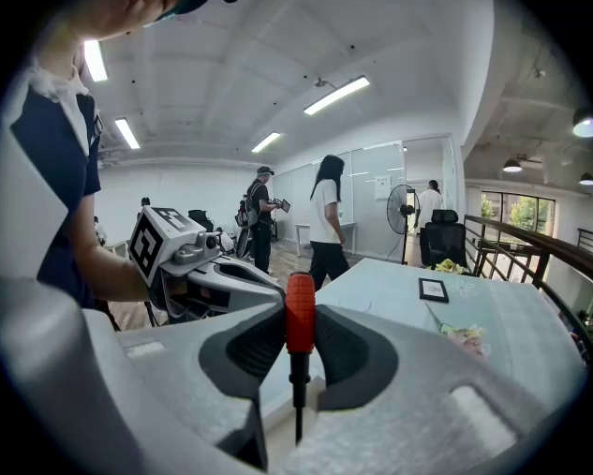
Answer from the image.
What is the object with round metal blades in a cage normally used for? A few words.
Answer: Moving air to cool people
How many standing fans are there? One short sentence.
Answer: There is one standing fan.
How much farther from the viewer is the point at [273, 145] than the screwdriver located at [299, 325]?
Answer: Estimated 4.19 m.
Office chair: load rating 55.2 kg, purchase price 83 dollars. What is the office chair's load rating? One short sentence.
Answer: The office chair's load rating is 55.2 kg.
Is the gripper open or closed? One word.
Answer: Closed
